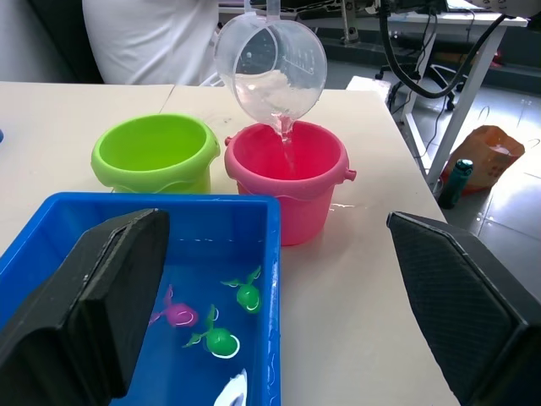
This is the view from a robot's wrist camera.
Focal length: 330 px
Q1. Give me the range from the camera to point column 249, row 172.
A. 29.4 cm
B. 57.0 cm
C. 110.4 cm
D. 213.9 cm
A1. A

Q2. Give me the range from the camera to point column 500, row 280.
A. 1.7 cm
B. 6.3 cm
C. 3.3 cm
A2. B

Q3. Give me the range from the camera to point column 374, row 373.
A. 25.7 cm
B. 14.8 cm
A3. A

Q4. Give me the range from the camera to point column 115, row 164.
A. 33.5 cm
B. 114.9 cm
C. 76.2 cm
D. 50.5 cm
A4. A

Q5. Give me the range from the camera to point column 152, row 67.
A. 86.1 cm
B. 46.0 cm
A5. A

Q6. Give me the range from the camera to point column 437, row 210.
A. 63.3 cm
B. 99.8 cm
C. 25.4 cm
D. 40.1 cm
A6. D

